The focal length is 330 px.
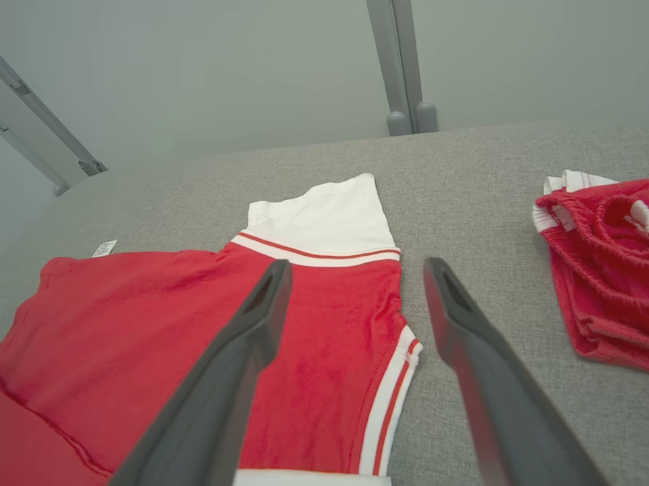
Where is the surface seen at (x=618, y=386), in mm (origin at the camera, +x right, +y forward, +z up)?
(151, 158, -74)

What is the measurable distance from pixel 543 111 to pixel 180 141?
845 mm

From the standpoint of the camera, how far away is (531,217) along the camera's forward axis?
0.241 metres

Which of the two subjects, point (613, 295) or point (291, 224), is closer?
point (613, 295)

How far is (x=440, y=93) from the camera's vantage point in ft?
2.051

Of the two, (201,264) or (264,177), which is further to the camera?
(264,177)

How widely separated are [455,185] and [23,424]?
15.89 inches

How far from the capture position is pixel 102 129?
93.9 cm

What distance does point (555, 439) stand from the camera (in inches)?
2.11

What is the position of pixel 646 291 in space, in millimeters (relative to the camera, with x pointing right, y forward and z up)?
(160, 152, -25)

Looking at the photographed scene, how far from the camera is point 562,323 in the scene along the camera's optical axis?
18.5cm

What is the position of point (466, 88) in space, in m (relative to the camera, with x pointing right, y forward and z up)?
(0.265, 0.604, 0.292)

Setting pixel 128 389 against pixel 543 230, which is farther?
pixel 128 389

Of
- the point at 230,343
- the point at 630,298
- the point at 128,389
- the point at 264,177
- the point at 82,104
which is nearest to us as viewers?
the point at 230,343

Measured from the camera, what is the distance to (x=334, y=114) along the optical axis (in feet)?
2.320

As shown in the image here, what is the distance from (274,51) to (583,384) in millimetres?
695

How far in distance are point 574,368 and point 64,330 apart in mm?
418

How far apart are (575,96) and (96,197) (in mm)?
827

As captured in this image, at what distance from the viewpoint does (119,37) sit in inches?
27.96

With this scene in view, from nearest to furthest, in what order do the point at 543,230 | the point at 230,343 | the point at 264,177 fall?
the point at 230,343 < the point at 543,230 < the point at 264,177

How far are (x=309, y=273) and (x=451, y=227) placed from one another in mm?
118

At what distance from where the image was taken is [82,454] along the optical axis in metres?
0.234

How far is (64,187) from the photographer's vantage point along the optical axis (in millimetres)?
1002
